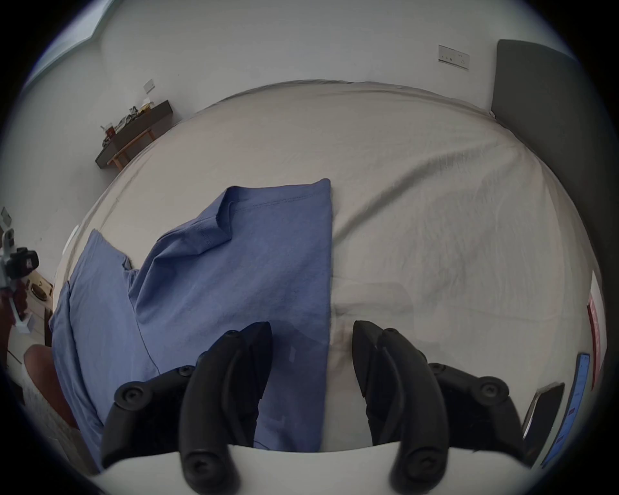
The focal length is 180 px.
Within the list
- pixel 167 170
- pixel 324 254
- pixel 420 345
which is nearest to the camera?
pixel 420 345

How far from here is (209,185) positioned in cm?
21.8

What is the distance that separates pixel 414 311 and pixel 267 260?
113mm

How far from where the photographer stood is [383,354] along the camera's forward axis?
0.232 ft

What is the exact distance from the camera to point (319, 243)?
133 mm

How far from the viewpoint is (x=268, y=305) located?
0.400ft

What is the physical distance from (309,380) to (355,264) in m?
0.08

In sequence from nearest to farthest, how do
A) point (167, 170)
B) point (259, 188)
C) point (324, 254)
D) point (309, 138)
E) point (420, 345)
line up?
1. point (420, 345)
2. point (324, 254)
3. point (259, 188)
4. point (309, 138)
5. point (167, 170)

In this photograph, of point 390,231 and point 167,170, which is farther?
point 167,170

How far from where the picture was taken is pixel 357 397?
0.08 meters

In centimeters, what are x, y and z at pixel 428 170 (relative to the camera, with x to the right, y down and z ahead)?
(14.1, -9.1, 17.5)

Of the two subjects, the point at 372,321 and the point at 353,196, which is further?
the point at 353,196

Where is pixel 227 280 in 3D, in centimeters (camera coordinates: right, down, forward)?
(-6.6, 2.6, 13.8)

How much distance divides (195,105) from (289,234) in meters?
1.60

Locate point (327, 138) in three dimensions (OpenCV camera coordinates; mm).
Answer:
(28, -165, 244)

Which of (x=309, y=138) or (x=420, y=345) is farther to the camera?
(x=309, y=138)

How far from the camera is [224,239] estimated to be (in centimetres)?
15.6

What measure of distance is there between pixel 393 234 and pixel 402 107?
43.4 centimetres

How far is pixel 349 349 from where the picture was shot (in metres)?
0.10

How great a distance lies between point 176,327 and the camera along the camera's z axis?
0.394 feet

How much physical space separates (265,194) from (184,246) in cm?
9.4

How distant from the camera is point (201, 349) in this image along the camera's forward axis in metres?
0.11

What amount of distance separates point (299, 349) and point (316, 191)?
5.23 inches
